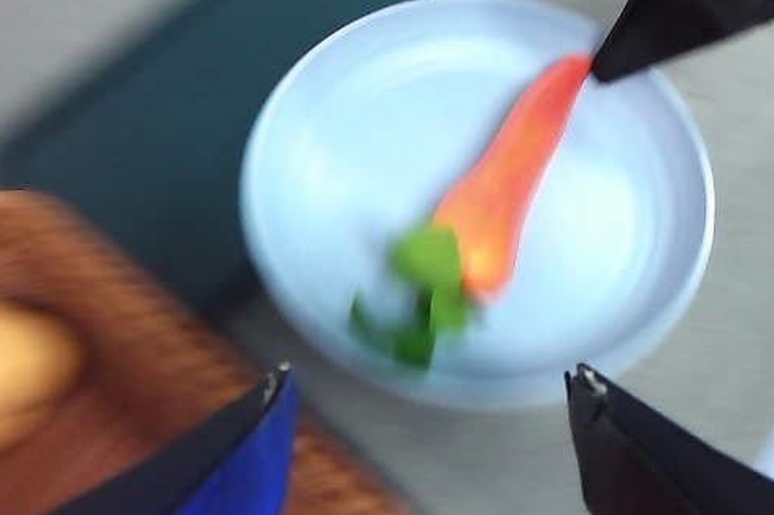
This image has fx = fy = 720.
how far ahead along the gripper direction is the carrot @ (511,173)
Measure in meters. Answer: Still 0.222m.
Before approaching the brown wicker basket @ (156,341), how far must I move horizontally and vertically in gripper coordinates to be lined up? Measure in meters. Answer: It's 0.115m left and 0.069m down.
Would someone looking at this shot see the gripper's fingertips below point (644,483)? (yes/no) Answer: No.
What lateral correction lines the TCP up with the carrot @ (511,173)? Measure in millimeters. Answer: For the carrot @ (511,173): 34mm right.
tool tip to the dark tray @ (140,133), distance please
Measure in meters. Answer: I estimate 0.336m.
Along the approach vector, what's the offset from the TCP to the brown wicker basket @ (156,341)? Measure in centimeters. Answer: 15.8cm from the fingertips.
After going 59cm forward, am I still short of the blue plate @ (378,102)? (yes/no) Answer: no
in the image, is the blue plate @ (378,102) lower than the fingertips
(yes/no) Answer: No.
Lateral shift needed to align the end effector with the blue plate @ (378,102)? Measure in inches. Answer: Best guess: 1.2in left.
